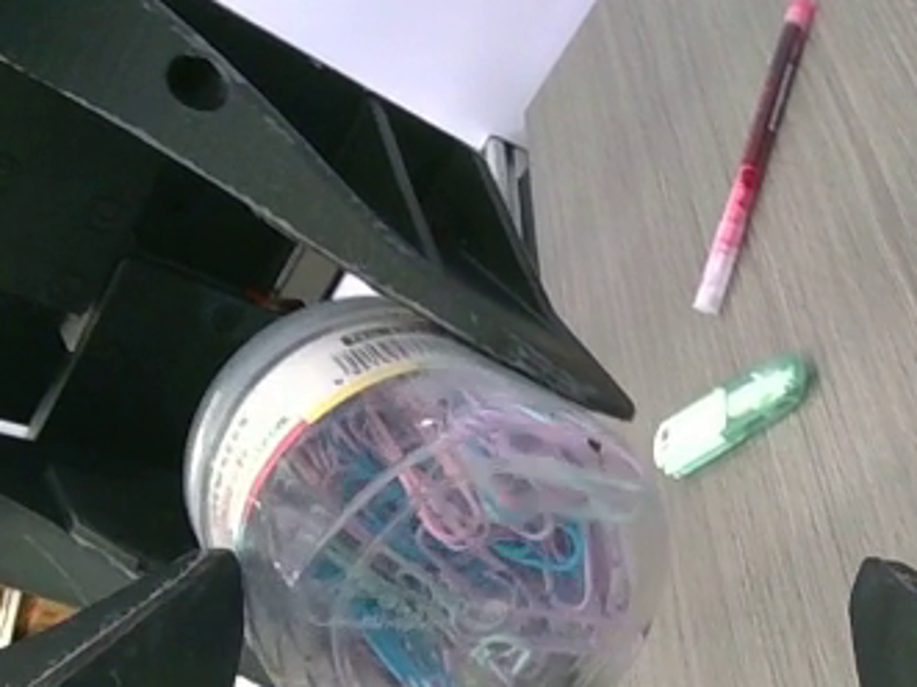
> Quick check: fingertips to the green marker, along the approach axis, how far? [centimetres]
~19.8 centimetres
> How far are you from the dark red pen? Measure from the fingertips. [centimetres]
~38.9 centimetres
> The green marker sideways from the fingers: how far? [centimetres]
right 7.2 centimetres
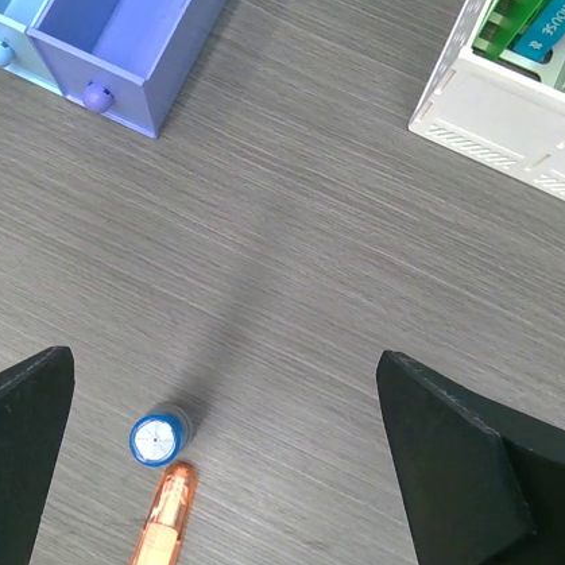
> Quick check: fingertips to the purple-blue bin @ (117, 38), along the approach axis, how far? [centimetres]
~30.1 centimetres
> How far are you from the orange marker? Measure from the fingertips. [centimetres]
~22.3 centimetres
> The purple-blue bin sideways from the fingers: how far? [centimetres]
left 8.1 centimetres
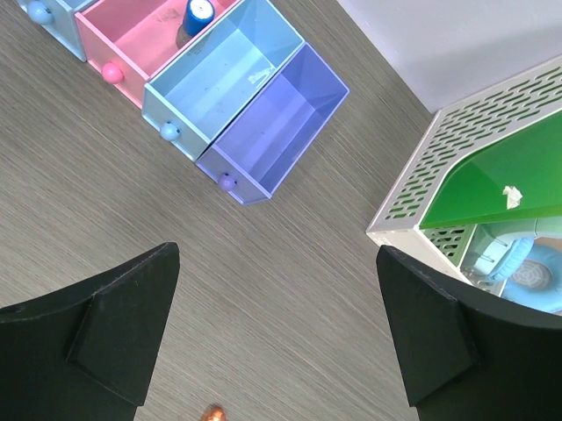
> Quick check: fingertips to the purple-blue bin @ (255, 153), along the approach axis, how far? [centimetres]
~23.0 centimetres
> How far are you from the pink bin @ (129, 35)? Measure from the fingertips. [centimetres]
~33.4 centimetres
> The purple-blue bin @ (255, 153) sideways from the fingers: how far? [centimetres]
left 3.0 centimetres
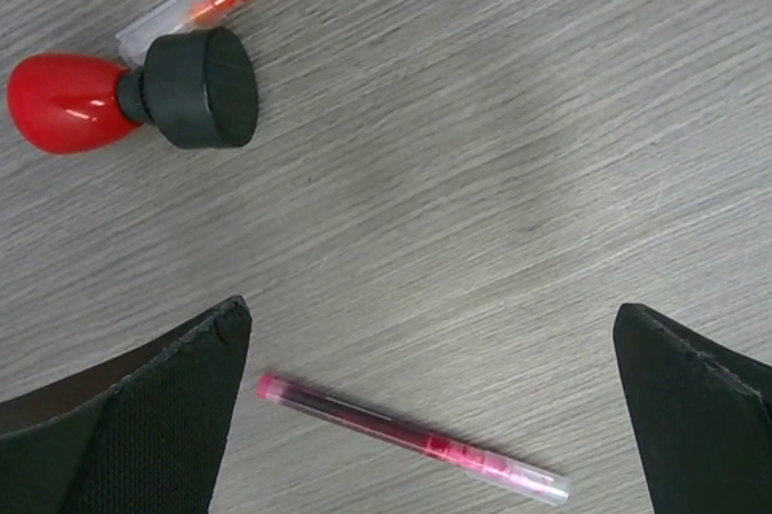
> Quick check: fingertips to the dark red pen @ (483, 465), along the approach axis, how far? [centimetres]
~0.9 centimetres
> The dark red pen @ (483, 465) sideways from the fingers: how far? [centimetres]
right 1.7 centimetres
